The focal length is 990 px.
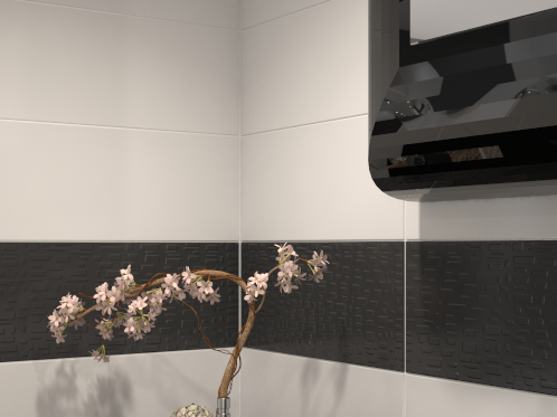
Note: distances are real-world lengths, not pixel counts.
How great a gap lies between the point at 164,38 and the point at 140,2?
106 millimetres

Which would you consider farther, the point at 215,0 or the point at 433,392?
the point at 215,0

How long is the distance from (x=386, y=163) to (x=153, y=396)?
38.0 inches

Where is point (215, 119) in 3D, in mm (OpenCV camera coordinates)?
(-166, -233, 2593)

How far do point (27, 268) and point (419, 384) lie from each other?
936 mm

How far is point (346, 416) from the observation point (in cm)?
225

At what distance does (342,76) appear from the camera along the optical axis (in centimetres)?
229

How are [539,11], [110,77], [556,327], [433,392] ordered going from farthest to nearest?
[110,77] → [433,392] → [556,327] → [539,11]

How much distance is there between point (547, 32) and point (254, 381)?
1.37 metres

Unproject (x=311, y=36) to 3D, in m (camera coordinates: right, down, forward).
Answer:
(0.08, -0.41, 2.39)

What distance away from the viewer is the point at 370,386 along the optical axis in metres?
2.18

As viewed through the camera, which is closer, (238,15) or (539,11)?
(539,11)

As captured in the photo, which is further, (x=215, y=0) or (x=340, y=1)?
(x=215, y=0)

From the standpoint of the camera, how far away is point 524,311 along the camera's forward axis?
1.83 m

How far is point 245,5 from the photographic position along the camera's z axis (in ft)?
8.64

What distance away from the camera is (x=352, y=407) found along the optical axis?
223 cm

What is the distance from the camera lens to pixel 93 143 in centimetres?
239

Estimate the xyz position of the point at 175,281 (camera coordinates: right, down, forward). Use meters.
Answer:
(-0.23, 0.16, 2.20)

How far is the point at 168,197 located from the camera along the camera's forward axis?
98.6 inches

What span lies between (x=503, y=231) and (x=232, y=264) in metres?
0.92

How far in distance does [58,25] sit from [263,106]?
1.81 feet

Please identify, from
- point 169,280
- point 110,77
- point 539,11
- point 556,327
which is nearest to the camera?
point 539,11

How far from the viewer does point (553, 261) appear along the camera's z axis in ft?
5.85
